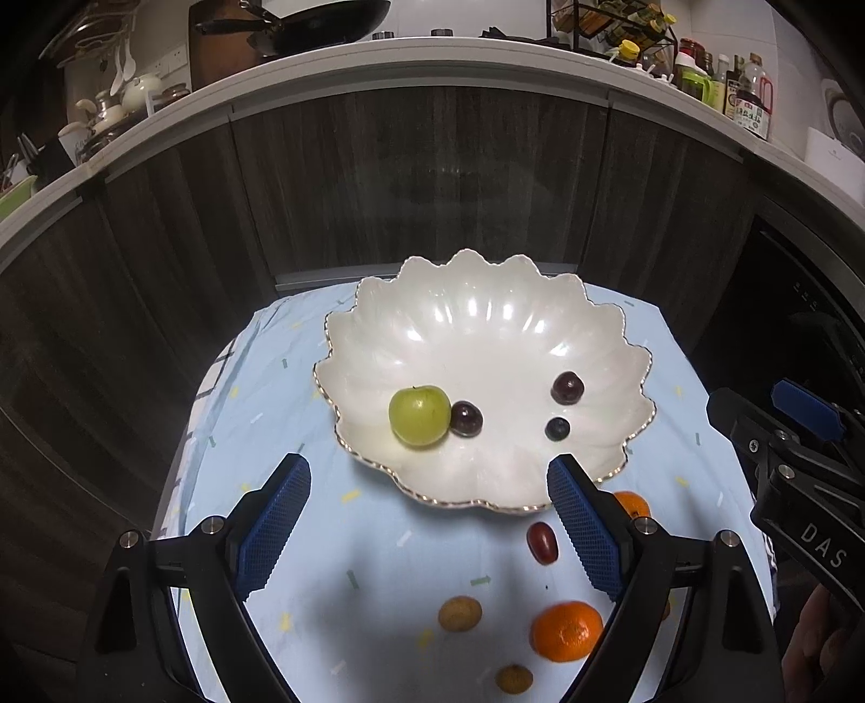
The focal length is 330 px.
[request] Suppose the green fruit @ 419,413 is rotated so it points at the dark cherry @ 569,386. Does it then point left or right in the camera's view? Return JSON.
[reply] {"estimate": "right"}
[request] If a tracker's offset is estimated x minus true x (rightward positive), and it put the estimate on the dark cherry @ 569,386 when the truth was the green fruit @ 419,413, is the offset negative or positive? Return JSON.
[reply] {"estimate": "positive"}
